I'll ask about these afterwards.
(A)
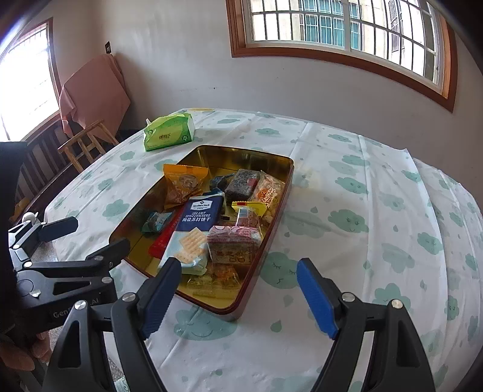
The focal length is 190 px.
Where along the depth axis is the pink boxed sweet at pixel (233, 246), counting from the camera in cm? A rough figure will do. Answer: Maybe 17 cm.
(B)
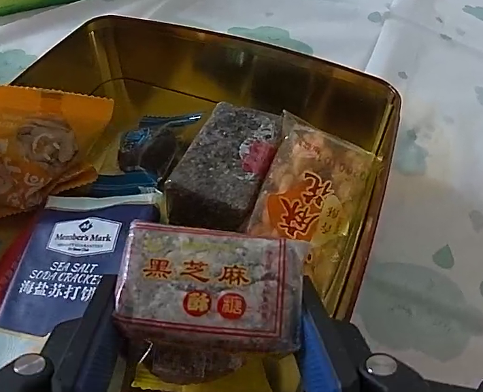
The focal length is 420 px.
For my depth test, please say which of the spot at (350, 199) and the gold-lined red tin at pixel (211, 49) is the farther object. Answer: The gold-lined red tin at pixel (211, 49) is the more distant one.
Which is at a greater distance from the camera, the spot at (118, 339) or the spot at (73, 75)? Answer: The spot at (73, 75) is further.
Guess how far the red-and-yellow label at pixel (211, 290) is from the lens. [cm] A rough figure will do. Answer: 11 cm, roughly.
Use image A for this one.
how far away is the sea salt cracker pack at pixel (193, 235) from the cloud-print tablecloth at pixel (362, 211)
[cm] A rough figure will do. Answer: Best guess: 26 cm.
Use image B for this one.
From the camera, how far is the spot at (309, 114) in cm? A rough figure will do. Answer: The depth is 22 cm.
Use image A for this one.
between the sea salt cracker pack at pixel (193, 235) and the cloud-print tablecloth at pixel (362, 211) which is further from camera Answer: The cloud-print tablecloth lies farther out.
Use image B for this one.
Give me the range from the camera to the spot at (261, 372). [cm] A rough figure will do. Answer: It's 13 cm away.
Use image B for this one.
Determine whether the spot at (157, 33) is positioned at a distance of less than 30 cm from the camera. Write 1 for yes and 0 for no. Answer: 1
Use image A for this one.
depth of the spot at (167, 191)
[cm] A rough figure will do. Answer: About 28 cm from the camera.
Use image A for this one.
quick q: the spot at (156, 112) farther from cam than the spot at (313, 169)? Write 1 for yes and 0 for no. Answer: 1
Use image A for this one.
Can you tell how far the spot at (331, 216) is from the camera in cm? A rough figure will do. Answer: Close to 25 cm.
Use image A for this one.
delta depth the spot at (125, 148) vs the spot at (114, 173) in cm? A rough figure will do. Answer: The gap is 10 cm.
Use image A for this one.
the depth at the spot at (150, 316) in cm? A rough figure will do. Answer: Its depth is about 7 cm.
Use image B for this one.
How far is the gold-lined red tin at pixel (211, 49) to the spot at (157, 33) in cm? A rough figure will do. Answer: roughly 3 cm
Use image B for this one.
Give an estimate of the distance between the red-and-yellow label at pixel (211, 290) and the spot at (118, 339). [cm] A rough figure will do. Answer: My estimate is 3 cm.
